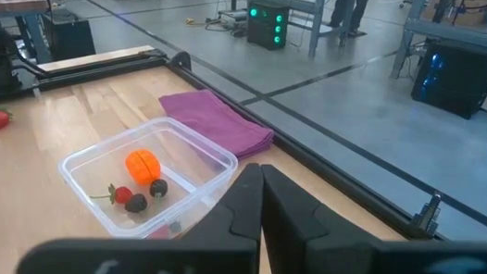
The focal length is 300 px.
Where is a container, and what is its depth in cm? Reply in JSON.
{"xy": [198, 165], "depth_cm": 45.5}
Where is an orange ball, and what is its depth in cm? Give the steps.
Pixel: (143, 164)
Opposite edges: (133, 152), (152, 180)
Span in the image = √((152 − 133)² + (180 − 152)²) = 34 px
Physical span ≈ 4.8 cm
Distance = focal length × physical span ÷ span in the image = 300 × 4.8 ÷ 34 = 42.4 cm
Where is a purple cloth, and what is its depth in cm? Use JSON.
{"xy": [193, 107], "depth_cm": 59.6}
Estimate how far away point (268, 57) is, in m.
3.353
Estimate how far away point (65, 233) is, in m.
0.360
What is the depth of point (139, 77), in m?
0.756
